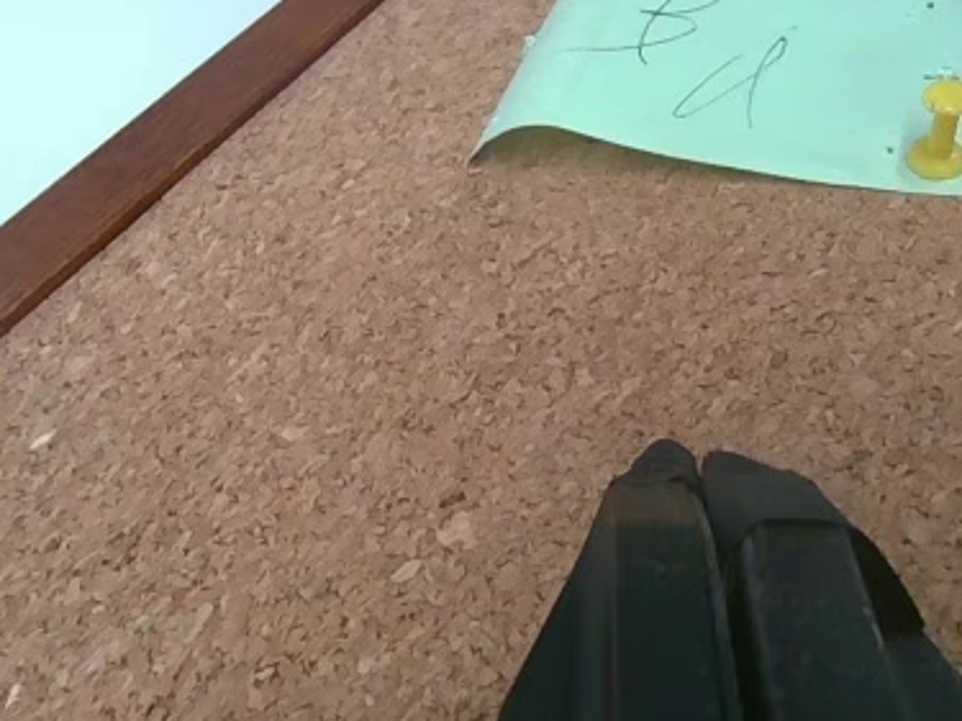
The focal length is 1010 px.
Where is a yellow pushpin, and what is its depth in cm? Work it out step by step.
Location: (935, 152)
Edge pixels: (935, 177), (947, 77)
Span in pixels = √((947 - 935)² + (177 - 77)²) = 101 px
Physical span ≈ 1.3 cm
Distance from the camera = focal length · physical span / span in pixels = 1010 · 1.3 / 101 = 13.0 cm
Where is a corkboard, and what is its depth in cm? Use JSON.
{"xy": [165, 624], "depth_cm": 10.6}
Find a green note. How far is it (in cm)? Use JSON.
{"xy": [781, 75], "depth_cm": 15.4}
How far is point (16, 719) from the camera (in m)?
0.101
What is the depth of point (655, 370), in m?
0.119
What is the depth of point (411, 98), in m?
0.163
